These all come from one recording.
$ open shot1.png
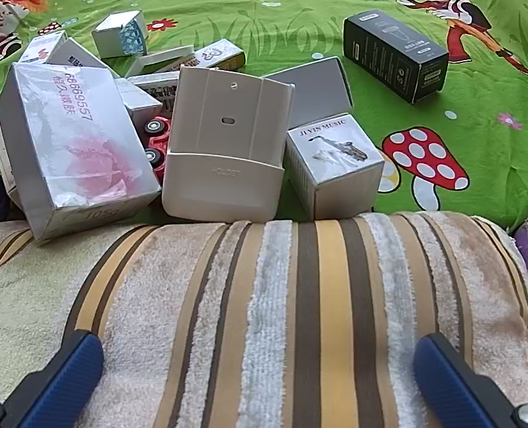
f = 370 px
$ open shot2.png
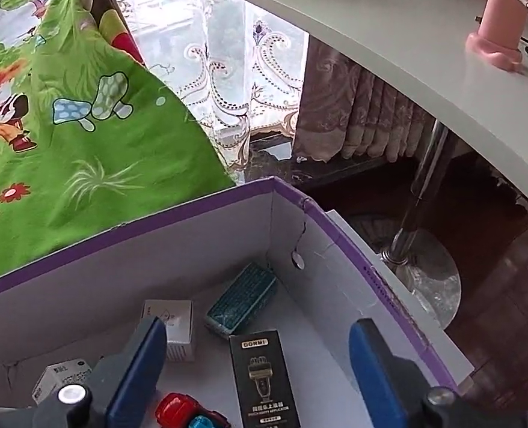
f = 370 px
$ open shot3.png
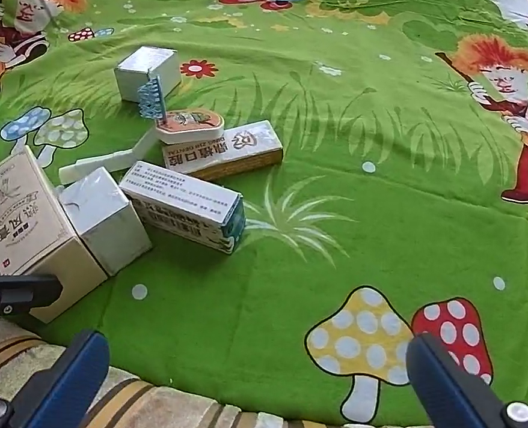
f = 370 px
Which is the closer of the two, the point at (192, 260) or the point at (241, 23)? The nearer one is the point at (192, 260).
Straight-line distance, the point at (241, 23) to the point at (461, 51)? Best guess: 26.1cm.
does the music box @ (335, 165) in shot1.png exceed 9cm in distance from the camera yep
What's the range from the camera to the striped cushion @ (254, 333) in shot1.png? About 10.2cm.
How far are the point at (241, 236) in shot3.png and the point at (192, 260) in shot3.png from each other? About 3.4cm.
